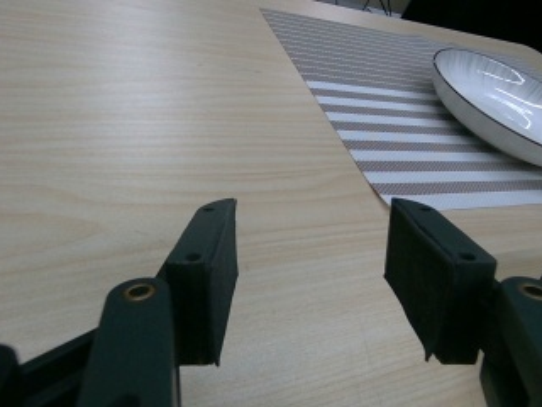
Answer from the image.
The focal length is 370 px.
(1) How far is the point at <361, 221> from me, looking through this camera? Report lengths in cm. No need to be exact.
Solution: ~21 cm
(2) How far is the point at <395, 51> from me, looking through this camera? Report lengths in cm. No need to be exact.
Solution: ~43 cm
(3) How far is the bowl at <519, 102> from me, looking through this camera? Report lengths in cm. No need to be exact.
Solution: ~40 cm
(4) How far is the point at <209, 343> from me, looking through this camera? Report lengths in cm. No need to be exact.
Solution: ~8 cm
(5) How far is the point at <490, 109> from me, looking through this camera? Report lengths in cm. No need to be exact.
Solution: ~39 cm
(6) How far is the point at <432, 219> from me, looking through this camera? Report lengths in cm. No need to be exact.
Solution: ~9 cm
